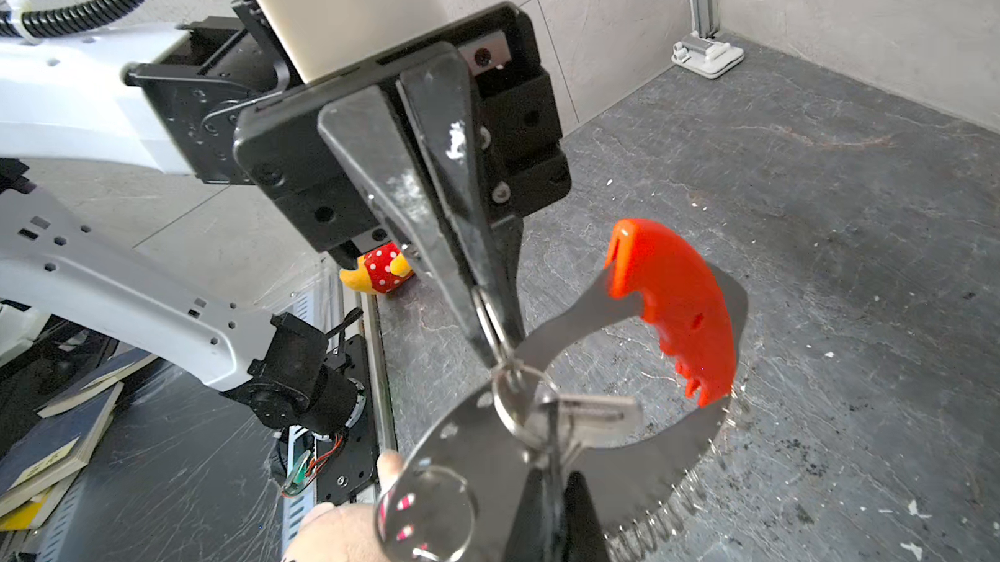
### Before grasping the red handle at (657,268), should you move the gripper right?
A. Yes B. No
A. Yes

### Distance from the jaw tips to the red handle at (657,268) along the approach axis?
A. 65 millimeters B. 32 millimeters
B. 32 millimeters

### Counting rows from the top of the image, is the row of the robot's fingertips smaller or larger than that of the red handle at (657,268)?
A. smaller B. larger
B. larger

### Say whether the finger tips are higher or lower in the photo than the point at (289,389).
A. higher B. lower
B. lower

